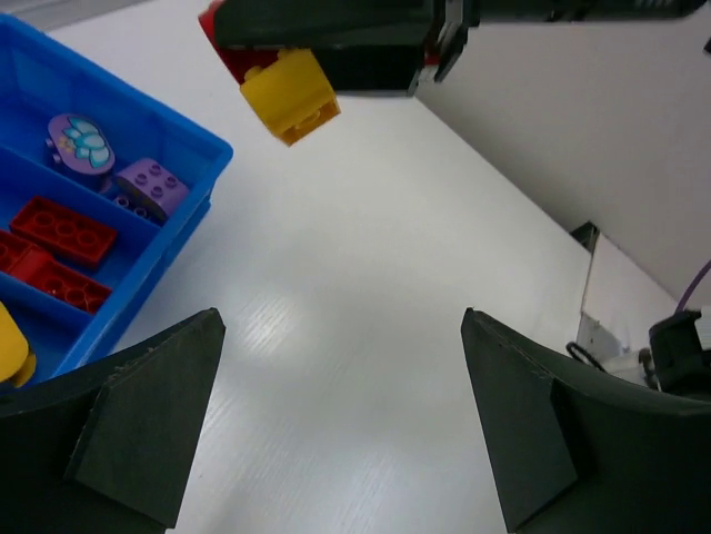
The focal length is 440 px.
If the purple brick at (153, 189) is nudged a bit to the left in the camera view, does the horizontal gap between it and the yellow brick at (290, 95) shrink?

no

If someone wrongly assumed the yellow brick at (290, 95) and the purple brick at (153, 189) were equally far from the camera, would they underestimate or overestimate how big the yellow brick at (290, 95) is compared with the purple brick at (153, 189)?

overestimate

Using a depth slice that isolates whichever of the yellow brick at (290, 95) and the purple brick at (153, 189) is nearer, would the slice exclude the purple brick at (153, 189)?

yes

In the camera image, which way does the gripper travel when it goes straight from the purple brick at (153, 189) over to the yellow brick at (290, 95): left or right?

right

